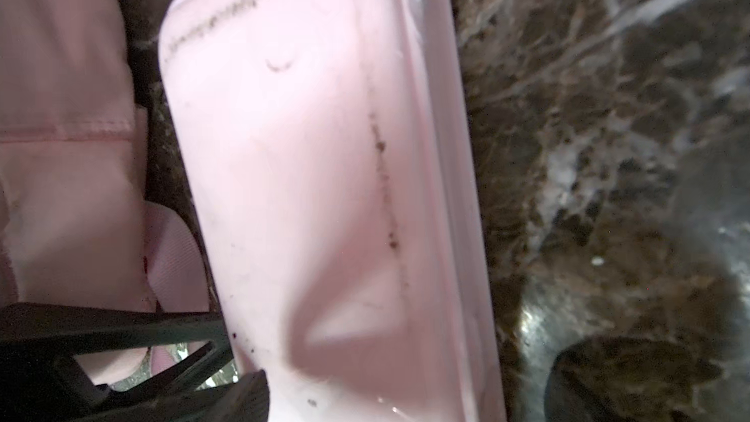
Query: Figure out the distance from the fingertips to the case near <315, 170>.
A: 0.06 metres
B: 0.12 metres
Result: A: 0.06 metres
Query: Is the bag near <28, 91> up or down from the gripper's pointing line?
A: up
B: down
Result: A: up
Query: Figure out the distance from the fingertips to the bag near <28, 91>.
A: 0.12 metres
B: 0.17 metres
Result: B: 0.17 metres
